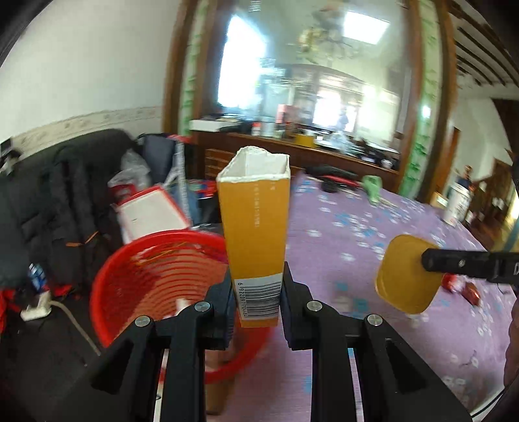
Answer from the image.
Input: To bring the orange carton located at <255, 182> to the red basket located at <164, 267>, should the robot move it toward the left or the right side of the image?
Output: left
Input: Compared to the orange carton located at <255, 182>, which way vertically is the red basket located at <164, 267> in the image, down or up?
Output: down
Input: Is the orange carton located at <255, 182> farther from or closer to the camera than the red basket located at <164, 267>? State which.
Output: closer
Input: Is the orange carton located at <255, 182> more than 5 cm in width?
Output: no
